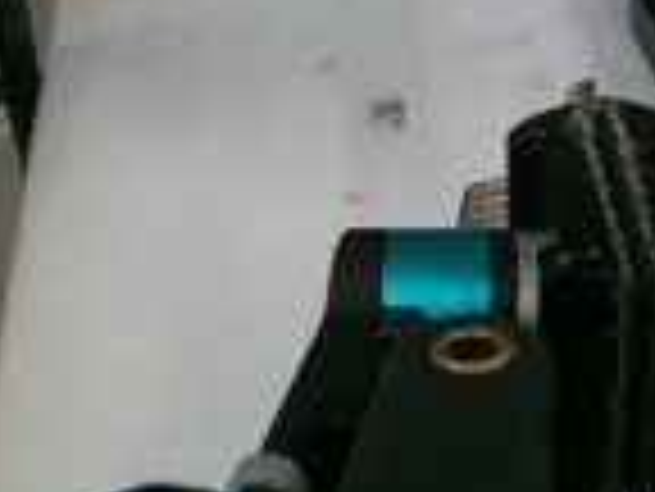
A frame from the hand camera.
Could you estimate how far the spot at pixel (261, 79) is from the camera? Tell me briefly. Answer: That's 50.4 cm.
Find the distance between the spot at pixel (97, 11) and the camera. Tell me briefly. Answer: Close to 58.2 cm.
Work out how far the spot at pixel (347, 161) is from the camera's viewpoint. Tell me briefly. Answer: The depth is 44.9 cm.
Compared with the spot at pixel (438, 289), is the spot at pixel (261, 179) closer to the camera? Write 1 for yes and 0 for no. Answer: 0
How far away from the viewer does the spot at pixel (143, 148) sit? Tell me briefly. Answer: The camera is 48.9 cm from the spot at pixel (143, 148).
